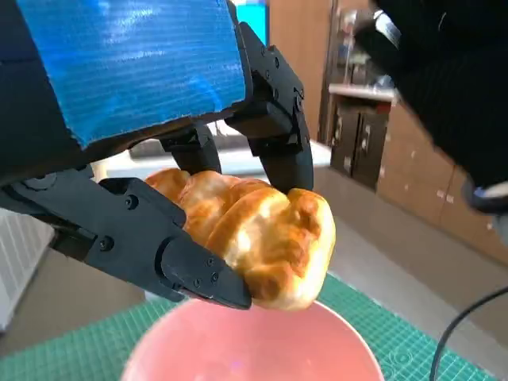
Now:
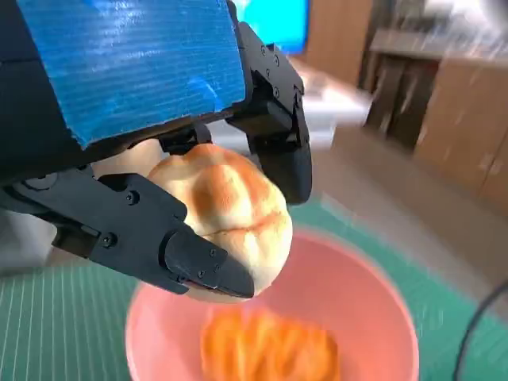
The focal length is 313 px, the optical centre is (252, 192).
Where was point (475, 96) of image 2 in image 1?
[424, 134]
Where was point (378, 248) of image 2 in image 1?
[351, 292]
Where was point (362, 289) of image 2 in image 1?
[340, 336]
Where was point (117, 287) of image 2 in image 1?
[113, 353]
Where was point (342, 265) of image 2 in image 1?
[322, 316]
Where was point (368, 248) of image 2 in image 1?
[343, 292]
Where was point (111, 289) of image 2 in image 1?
[108, 355]
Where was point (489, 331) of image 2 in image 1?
[451, 361]
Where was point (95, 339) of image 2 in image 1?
out of view
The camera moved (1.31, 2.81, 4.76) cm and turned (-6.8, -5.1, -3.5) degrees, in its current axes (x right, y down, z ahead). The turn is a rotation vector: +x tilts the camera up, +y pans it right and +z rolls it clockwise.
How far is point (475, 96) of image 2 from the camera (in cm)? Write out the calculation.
In image 1: (424, 134)
Lens distortion: small
With the camera's turn undone = (424, 134) rotated by (6.8, 5.1, 3.5) degrees = (473, 103)
Disparity in y = 103 − 96 = 7 px, too small to triangulate
Depth by eye ≈ 186.6 cm
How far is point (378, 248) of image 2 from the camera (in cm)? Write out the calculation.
In image 1: (351, 292)
Lens distortion: small
With the camera's turn undone = (351, 292) rotated by (6.8, 5.1, 3.5) degrees = (374, 261)
Disparity in y = 261 − 248 = 13 px
Pixels from centre = 261 − 192 = 69 px
Depth = (focal length × move down − pixels from centre × move ahead) ÷ disparity = (313 × 2.81 − 69 × 4.76) ÷ 13 = (879.53 − 328.44) ÷ 13 = 551.09 ÷ 13 = 42.4 cm
